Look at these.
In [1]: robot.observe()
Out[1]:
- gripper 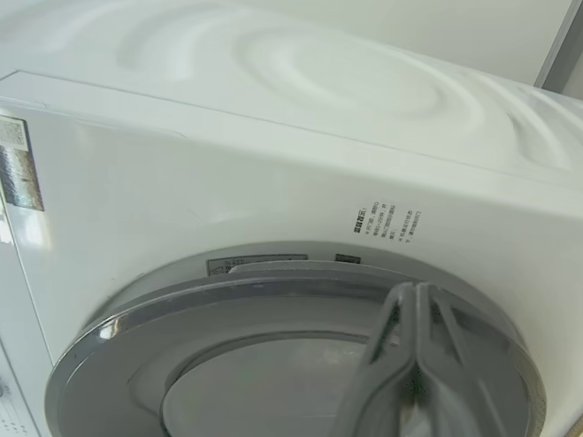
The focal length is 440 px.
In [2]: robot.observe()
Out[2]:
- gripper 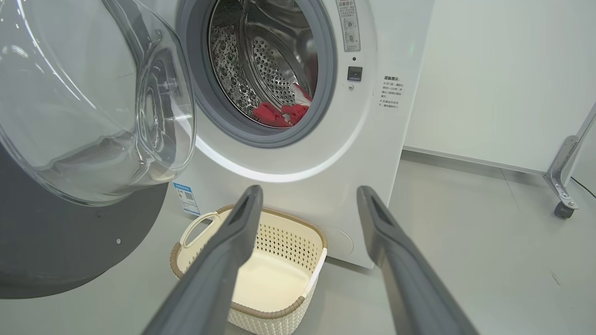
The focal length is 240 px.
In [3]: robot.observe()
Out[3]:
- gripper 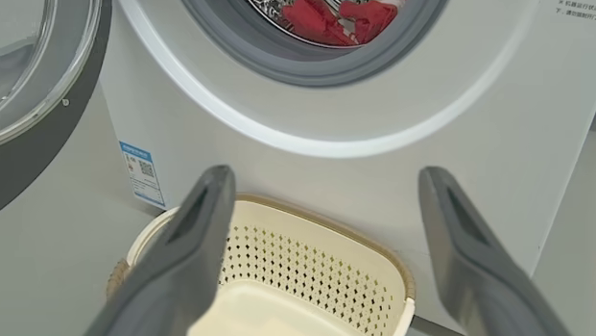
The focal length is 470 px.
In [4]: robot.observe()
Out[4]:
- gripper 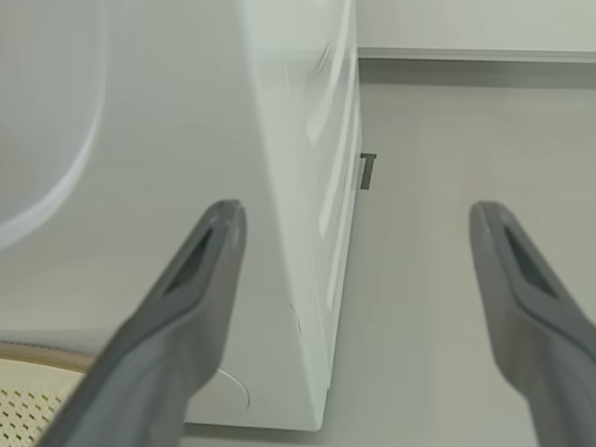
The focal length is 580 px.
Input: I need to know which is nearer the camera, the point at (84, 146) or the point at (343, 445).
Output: the point at (84, 146)
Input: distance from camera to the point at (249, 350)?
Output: 413 millimeters
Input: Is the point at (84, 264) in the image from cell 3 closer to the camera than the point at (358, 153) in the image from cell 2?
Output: no
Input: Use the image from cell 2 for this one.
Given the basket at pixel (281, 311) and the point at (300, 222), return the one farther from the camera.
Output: the point at (300, 222)
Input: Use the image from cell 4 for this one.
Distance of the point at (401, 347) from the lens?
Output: 570 millimeters
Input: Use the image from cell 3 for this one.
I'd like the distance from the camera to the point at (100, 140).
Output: 957 millimeters
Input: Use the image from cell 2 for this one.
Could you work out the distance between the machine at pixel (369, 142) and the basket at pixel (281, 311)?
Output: 316 millimeters
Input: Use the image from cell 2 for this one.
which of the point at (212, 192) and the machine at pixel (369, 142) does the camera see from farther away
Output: the point at (212, 192)
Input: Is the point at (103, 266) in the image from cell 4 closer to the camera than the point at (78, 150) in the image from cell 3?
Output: yes
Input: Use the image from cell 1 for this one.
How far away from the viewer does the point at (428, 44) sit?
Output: 783 millimeters
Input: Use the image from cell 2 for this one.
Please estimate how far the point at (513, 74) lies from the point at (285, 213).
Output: 827 millimeters
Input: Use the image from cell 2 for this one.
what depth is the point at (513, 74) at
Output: 742 millimeters
